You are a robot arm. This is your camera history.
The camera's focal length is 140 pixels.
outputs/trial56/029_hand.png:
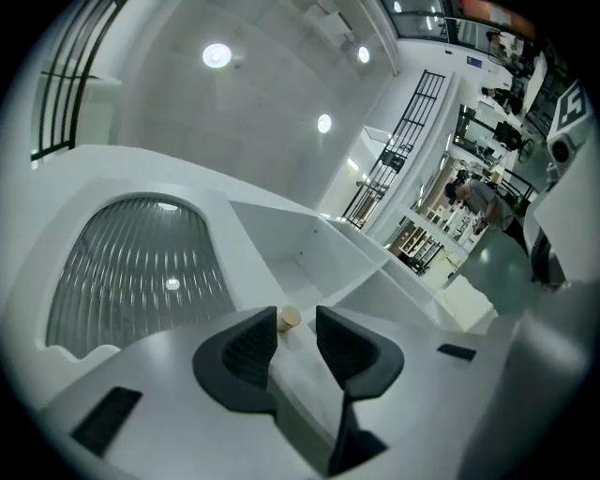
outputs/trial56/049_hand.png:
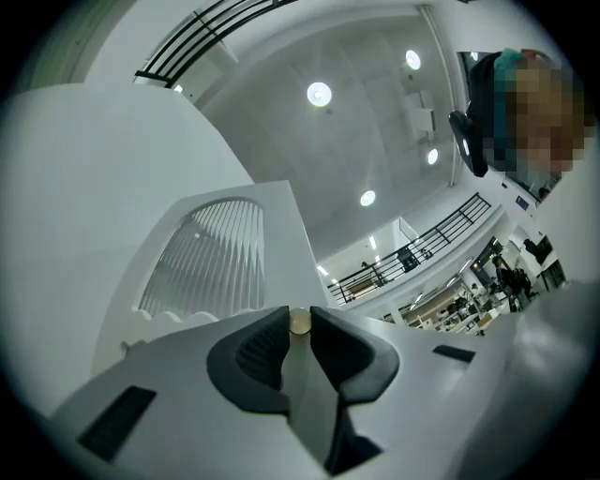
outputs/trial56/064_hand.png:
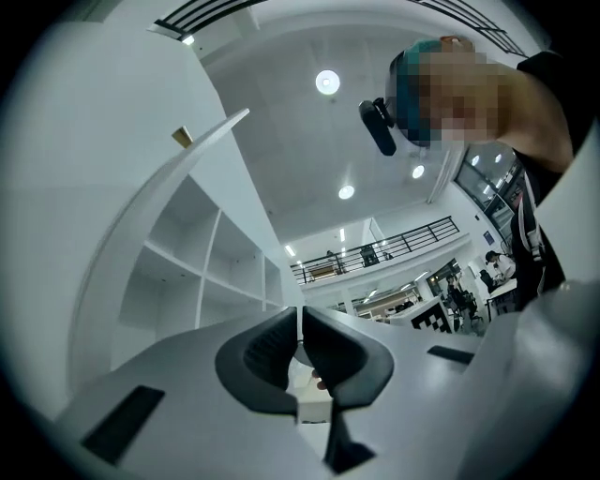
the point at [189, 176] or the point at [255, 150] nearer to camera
Should be the point at [189, 176].
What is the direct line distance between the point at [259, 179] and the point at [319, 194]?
About 2.37 m, straight-line.
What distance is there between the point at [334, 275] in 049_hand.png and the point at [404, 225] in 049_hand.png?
Best guess: 3.87 m.
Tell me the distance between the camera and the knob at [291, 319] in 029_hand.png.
That's 0.13 m.
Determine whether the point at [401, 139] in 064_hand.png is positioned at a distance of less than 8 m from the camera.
Yes.
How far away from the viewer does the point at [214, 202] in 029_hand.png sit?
Approximately 0.25 m.
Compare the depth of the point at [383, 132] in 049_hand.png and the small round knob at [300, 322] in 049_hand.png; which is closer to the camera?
The small round knob at [300, 322] in 049_hand.png is closest.
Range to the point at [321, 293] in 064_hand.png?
4.58 m or so.
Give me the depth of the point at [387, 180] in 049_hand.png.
Maybe 4.84 m.
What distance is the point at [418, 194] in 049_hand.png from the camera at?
About 5.27 m from the camera.
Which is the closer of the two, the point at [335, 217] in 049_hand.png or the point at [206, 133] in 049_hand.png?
Closer: the point at [206, 133] in 049_hand.png
